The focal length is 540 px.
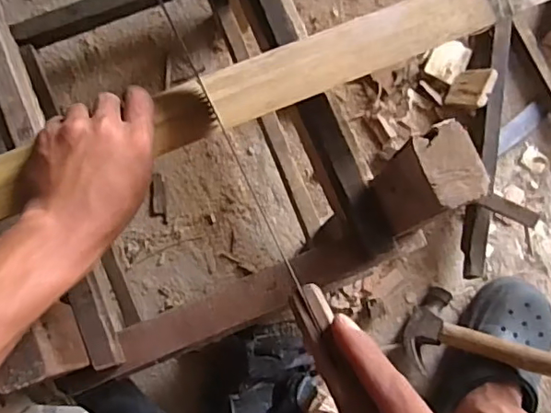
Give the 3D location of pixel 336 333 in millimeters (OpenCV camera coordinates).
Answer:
(30, 63, 268)

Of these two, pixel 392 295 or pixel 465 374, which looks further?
pixel 392 295

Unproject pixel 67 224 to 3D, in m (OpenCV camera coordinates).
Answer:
(-0.136, 0.012, 0.347)

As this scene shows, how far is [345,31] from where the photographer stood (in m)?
0.436

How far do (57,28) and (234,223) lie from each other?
1.217ft

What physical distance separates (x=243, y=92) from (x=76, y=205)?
149 mm

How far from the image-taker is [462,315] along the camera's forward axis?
79.7 centimetres

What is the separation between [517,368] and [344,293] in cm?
23.6

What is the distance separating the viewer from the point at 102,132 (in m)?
0.360

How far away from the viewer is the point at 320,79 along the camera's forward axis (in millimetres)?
419

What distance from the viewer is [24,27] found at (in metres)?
0.719

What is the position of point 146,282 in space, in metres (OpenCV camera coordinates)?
(-0.189, 0.112, 0.774)

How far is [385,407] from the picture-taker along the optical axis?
9.70 inches

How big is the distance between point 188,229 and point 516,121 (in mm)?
527

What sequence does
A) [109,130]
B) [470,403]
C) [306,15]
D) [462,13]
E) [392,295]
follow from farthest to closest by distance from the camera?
[306,15] → [392,295] → [470,403] → [462,13] → [109,130]

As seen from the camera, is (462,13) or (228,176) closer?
(462,13)

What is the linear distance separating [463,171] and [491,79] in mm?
475

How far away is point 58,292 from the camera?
33.4 centimetres

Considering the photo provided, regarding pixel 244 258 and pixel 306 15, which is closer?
pixel 244 258

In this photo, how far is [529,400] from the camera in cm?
68.8

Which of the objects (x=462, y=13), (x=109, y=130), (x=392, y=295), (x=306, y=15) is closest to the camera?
(x=109, y=130)

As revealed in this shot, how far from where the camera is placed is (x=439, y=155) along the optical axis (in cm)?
39.5

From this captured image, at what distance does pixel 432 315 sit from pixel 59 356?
54.3 centimetres
